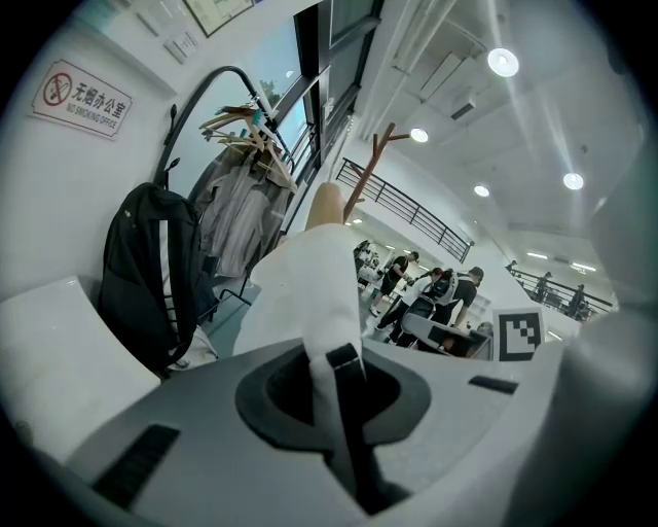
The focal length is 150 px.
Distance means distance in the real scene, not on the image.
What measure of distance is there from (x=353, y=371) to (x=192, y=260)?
525mm

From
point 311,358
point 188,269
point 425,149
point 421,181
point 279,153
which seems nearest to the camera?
point 311,358

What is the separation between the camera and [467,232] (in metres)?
5.091

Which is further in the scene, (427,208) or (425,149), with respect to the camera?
(427,208)

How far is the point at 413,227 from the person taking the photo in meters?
5.138

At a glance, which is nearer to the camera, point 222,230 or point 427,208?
point 222,230

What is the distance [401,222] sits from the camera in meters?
5.115

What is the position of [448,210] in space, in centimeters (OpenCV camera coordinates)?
(466.1, -195.1, 494.4)

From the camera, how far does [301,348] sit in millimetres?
81

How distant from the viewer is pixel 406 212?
5.041 meters

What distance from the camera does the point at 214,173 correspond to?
0.660 metres

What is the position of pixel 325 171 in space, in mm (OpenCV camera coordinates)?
(-59, -2267, 3601)

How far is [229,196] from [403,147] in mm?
5592

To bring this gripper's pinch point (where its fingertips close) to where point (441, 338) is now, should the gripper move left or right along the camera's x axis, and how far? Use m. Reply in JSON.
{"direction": "right", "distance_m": 0.146}

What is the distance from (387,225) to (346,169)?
2.337 metres

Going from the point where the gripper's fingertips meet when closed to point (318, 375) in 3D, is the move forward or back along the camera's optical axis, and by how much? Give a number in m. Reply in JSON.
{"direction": "back", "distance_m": 0.037}

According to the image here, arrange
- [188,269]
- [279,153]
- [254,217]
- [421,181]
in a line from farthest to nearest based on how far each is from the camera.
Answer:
[421,181], [254,217], [279,153], [188,269]

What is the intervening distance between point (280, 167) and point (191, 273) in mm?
685

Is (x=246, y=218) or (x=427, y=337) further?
(x=246, y=218)

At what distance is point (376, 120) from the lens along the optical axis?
3371mm

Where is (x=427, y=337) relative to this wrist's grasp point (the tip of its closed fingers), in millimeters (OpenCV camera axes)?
(134, 55, 77)

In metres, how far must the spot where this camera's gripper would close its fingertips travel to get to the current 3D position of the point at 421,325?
0.169

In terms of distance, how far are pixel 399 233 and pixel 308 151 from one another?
4099 millimetres

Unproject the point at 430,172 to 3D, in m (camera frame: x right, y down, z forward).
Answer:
(3.610, -3.128, 4.452)

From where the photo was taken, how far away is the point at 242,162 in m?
0.693

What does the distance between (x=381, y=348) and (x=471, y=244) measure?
7743 mm

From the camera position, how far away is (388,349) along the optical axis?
0.079m
